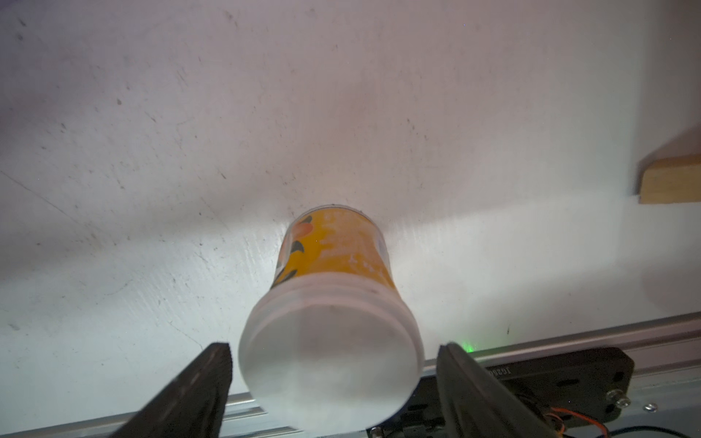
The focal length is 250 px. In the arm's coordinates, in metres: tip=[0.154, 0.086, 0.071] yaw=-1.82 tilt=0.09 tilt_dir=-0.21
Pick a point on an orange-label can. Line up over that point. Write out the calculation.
Orange-label can: pixel (334, 241)
Going straight down, the gripper lands at: (342, 262)
Error right in the picture ≈ -0.004 m
Error up in the picture ≈ 0.035 m
Picture right, in the arm's axes = (cos(yaw), sin(yaw)) = (cos(-1.82), sin(-1.82)) = (-0.247, -0.969)
Picture up, in the arm's axes = (-sin(yaw), cos(yaw)) = (0.969, -0.247)
Move = error right · picture right + error up · picture up = -0.004 · (-0.247, -0.969) + 0.035 · (0.969, -0.247) = (0.035, -0.005) m
New position = tip + move = (0.154, 0.086) + (0.035, -0.005) = (0.189, 0.081) m
Length of the move = √(0.035² + (-0.005)²) = 0.035 m
Lined up to begin with (within 0.02 m)? 0.035 ≥ 0.02, so no
